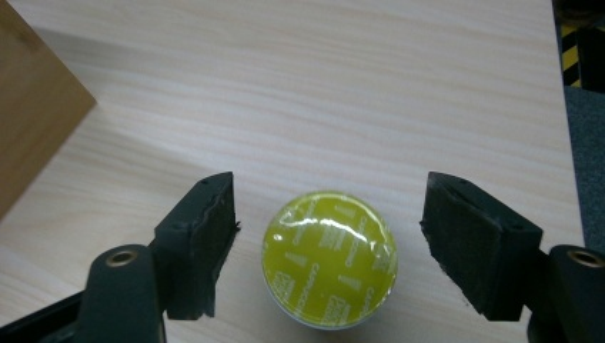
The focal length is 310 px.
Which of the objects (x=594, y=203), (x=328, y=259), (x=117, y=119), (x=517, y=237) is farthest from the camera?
(x=594, y=203)

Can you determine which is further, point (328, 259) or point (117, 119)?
point (117, 119)

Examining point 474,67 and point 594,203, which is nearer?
point 474,67

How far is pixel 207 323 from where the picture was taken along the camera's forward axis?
140 millimetres

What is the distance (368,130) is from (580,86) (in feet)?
4.095

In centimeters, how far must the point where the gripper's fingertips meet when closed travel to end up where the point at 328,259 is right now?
2.7

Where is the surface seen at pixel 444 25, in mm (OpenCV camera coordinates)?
(111, -114, 241)

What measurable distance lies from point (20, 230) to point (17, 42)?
0.098 metres

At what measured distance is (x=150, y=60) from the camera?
22.8 centimetres

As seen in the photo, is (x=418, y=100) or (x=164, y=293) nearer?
(x=164, y=293)

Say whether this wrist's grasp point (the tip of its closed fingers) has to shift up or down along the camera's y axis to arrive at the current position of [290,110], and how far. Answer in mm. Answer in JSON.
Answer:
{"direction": "up", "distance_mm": 46}

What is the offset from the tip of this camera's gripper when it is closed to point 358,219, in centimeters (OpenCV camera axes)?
(1.4, 1.3, 1.3)

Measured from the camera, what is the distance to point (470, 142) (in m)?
0.184

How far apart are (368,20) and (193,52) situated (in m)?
0.138

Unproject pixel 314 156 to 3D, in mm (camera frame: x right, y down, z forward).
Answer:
(7, -9, 182)

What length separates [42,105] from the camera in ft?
0.567

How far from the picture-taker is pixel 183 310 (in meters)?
0.070

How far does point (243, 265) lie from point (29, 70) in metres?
0.152

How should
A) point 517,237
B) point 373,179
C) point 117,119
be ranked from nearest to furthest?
point 517,237 → point 373,179 → point 117,119

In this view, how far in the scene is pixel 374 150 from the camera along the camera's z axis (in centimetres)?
18.3

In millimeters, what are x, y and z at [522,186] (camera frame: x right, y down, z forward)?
(122, 8, 169)

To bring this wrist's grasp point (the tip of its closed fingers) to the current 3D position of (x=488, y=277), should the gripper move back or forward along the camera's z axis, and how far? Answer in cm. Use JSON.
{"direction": "back", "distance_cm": 4.3}

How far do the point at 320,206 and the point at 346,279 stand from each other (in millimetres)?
31

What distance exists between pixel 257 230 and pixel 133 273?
0.339 feet

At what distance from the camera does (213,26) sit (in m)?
0.245

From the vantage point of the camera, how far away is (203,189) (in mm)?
86

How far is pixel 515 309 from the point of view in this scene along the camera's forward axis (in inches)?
2.73
